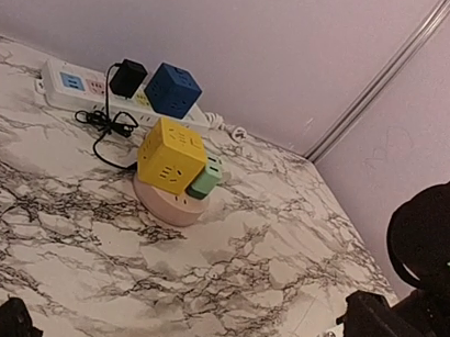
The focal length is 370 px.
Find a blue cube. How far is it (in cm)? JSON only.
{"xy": [173, 91], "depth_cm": 56.1}
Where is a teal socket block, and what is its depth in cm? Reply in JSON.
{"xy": [207, 179], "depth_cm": 44.4}
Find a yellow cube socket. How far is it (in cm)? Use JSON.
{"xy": [171, 152], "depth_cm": 40.6}
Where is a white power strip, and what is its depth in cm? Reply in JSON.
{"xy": [74, 88], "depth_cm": 48.4}
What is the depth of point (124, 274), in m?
0.34
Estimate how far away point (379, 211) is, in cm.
81.3
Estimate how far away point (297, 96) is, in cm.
85.2
